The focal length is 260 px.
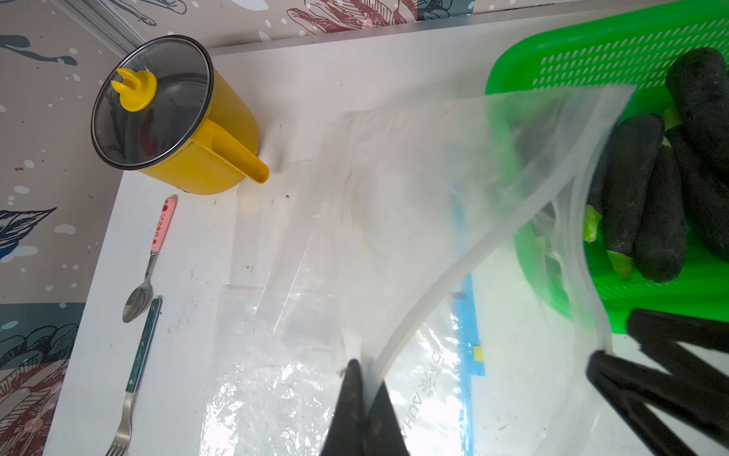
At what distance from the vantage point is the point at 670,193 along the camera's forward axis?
0.891ft

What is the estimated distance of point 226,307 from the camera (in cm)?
36.4

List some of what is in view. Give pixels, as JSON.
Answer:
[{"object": "clear plastic zip-top bag", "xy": [393, 205]}]

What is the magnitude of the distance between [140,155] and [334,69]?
29.4cm

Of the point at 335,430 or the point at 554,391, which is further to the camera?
the point at 554,391

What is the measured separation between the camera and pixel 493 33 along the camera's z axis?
1.260ft

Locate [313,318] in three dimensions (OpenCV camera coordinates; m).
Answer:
(-0.066, 0.109, 0.340)

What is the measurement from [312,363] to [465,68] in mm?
433

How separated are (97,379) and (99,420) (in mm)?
51

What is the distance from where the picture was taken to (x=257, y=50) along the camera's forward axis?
0.46m

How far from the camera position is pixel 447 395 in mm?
295

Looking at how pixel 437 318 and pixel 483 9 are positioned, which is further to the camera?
pixel 483 9

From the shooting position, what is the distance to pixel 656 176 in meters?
0.28

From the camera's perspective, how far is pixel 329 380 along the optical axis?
0.32 m

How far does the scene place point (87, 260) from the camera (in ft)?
1.52

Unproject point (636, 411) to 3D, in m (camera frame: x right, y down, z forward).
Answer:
(0.104, 0.066, 0.103)

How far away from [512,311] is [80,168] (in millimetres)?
706

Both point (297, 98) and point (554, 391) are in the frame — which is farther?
point (297, 98)
